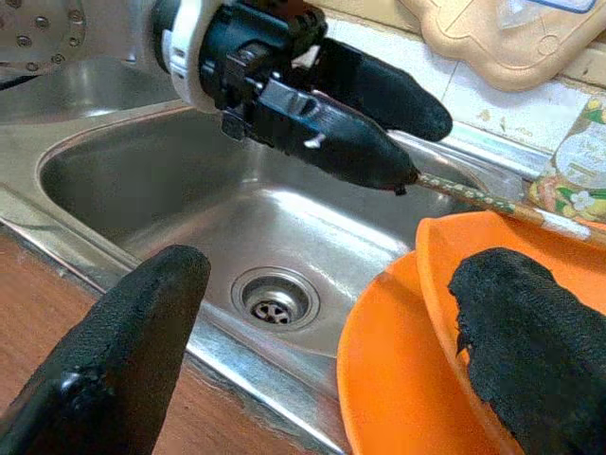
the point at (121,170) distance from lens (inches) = 15.2
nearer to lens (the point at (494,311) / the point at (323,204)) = point at (494,311)
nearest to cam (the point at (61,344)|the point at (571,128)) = point at (61,344)
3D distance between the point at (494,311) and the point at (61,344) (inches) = 3.3
